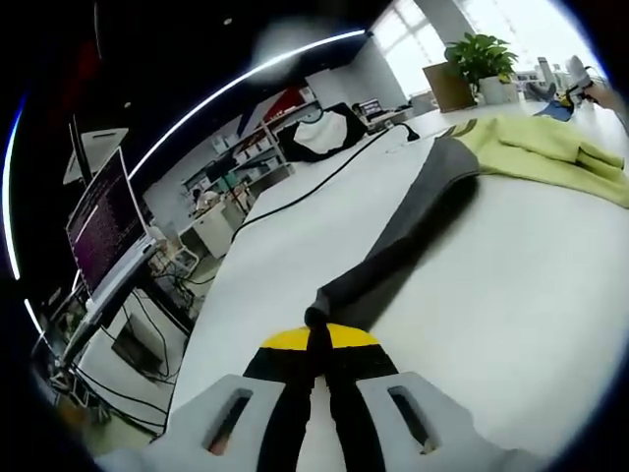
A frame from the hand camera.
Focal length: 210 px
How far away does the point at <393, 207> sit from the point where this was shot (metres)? 0.228 metres from the camera.
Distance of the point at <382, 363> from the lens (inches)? That's 2.7 inches.
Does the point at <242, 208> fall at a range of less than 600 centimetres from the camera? yes
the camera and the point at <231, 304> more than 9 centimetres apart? yes
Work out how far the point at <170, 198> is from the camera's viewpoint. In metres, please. Approximately 4.701 metres.
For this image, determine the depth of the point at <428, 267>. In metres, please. Depth: 0.131 metres.
